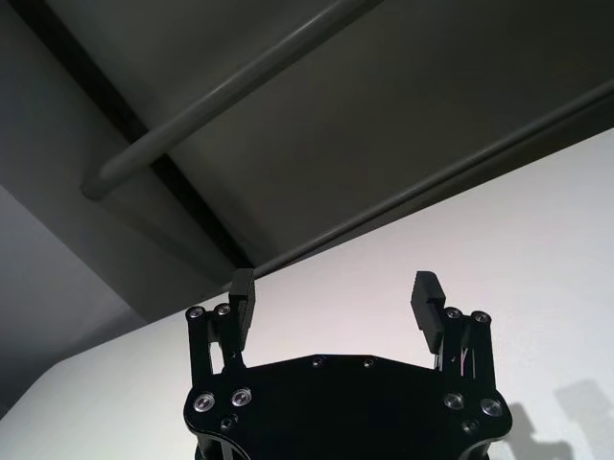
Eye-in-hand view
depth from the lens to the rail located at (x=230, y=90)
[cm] 66.0 cm
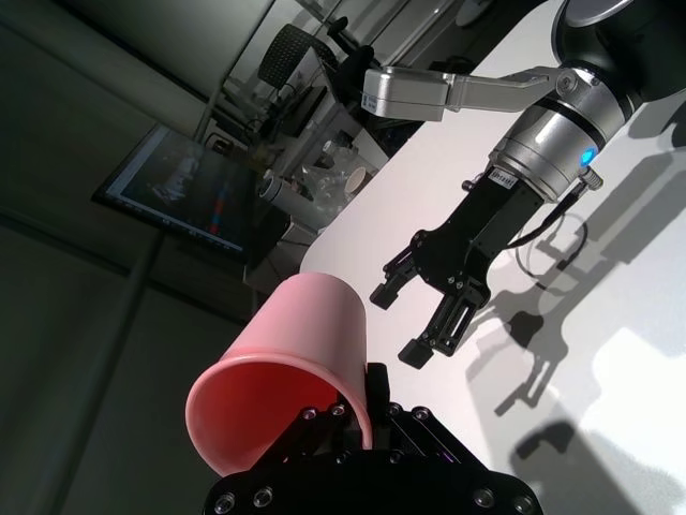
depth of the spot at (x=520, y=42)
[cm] 58.5 cm
